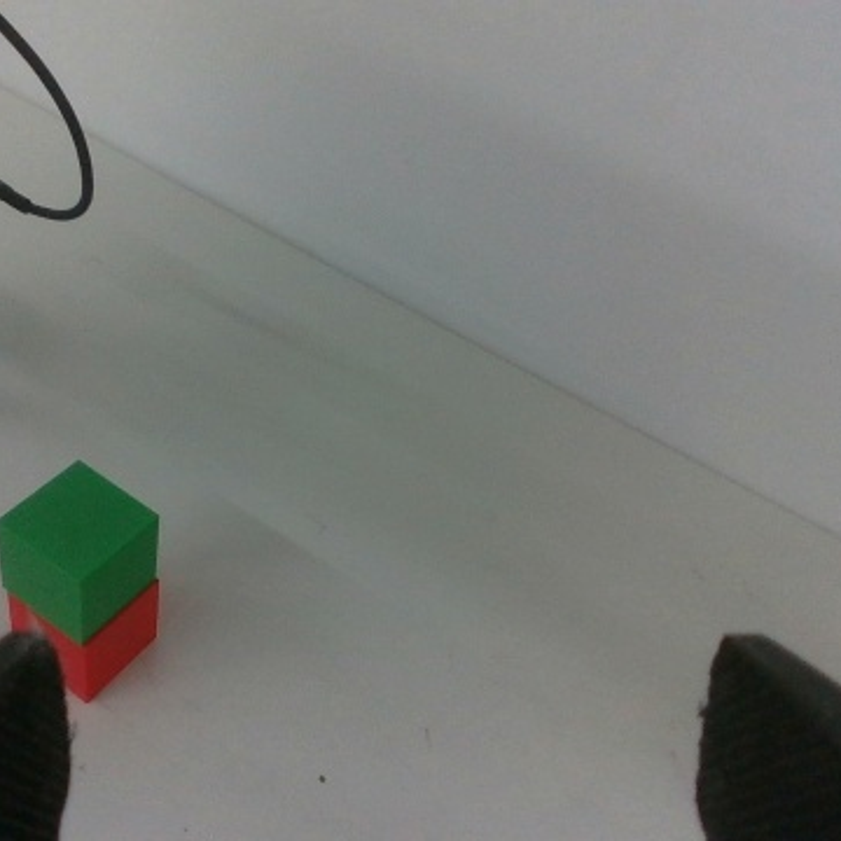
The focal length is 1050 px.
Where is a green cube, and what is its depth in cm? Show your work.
Position in the image: (78, 536)
Opposite edges: (20, 600), (133, 499)
Apparent span = sqrt((133 - 20)^2 + (600 - 499)^2) = 152 px
Actual span: about 7.1 cm
Depth = focal length * actual span / apparent span = 1050 * 7.1 / 152 = 49.0 cm
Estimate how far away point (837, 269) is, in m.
0.594
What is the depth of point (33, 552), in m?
0.459
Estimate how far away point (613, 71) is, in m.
0.603
